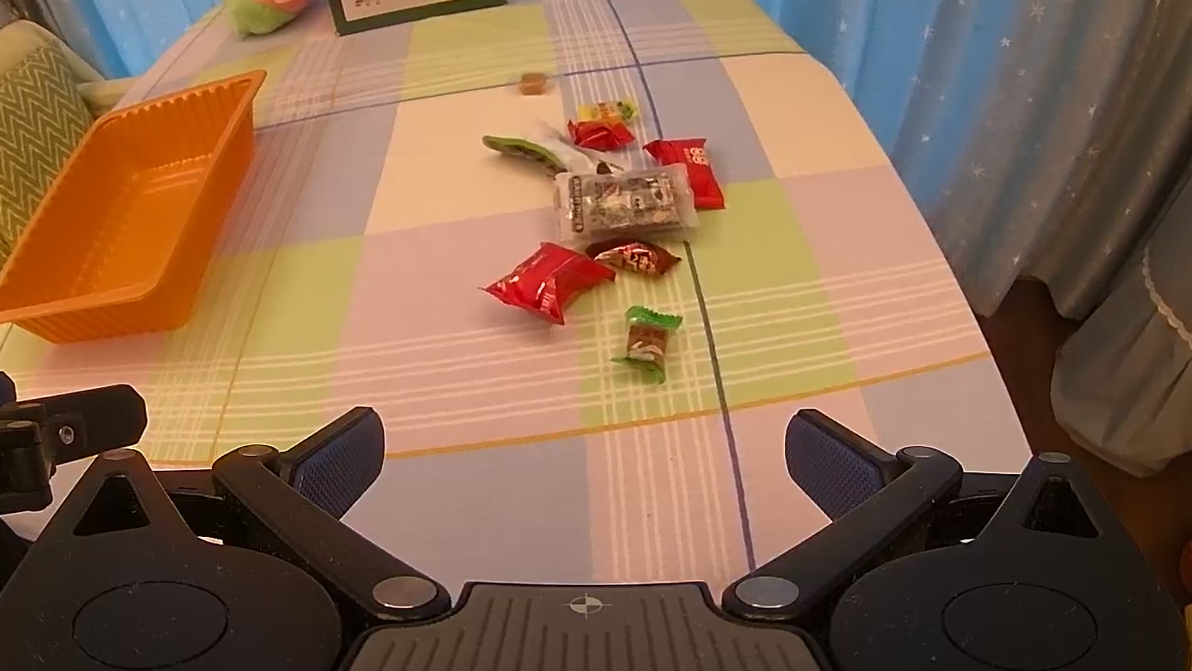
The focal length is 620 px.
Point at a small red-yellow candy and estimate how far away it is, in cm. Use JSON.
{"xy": [605, 122], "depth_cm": 47.4}
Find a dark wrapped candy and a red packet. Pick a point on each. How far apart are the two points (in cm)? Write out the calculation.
Dark wrapped candy: pixel (634, 256), depth ≈ 36.9 cm
Red packet: pixel (548, 280), depth ≈ 33.9 cm
Difference in the image plane ≈ 5.1 cm
Depth difference = 36.9 - 33.9 = 3.0 cm
Distance = √(difference in the image plane² + depth difference²) = √(5.1² + 3.0²) = 5.9 cm
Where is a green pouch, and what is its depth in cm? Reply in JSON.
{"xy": [526, 152], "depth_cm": 44.6}
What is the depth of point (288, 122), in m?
0.542
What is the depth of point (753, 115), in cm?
48.5
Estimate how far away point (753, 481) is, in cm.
28.2
